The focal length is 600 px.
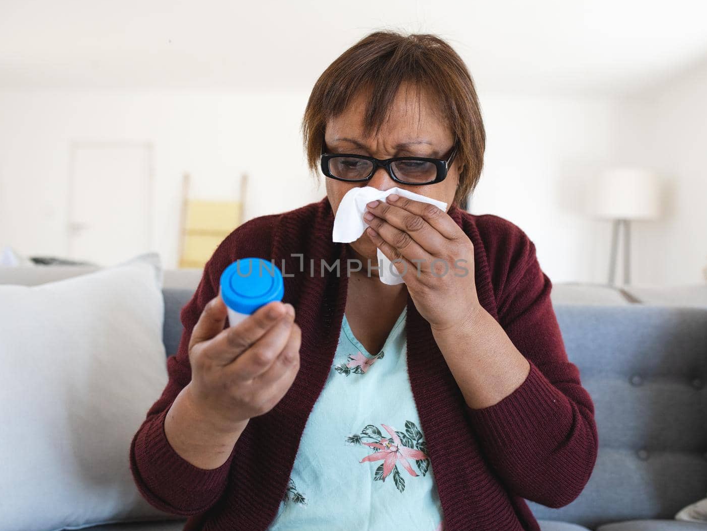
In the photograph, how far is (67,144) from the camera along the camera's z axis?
704cm

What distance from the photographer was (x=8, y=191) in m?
7.07

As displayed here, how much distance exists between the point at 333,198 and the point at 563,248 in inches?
240

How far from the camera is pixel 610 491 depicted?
1.35 m

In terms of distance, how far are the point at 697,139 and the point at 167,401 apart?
18.8 feet

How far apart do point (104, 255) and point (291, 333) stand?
23.0 ft

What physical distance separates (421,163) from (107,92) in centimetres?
694

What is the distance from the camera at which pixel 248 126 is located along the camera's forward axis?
684 centimetres

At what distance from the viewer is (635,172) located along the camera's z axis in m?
5.58

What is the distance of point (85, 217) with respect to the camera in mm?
7060

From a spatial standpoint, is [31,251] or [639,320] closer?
[639,320]

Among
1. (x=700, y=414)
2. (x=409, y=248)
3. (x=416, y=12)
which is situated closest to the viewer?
(x=409, y=248)

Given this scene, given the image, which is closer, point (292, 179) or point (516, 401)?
point (516, 401)

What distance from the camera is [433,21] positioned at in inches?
151

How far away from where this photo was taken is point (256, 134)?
6.85 metres

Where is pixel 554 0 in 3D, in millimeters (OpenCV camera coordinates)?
(1364, -1799, 4077)

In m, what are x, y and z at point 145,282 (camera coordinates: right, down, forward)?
(-0.47, 0.04, 1.35)

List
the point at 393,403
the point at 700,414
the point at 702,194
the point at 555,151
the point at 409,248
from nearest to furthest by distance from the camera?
the point at 409,248 < the point at 393,403 < the point at 700,414 < the point at 702,194 < the point at 555,151

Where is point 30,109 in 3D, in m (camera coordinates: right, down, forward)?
(-3.79, -1.83, 7.03)

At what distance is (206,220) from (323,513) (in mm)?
5948

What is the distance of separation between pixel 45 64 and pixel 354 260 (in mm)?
6192

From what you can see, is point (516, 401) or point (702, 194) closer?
point (516, 401)

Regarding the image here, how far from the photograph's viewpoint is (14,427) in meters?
0.99
